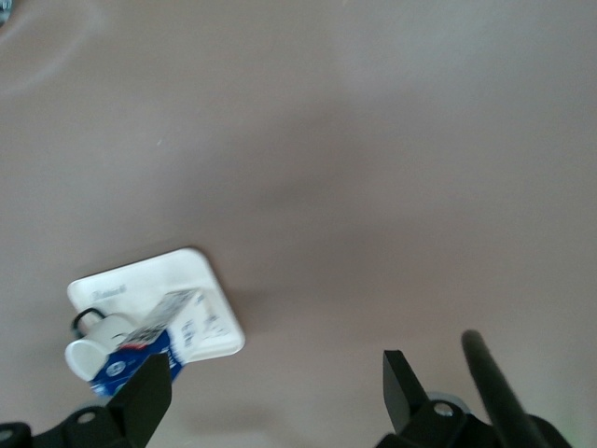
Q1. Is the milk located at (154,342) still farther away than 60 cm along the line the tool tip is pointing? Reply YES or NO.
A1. NO

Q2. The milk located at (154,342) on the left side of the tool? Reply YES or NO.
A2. YES

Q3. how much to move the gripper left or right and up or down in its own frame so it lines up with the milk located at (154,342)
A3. left: 19.3 cm, down: 14.5 cm

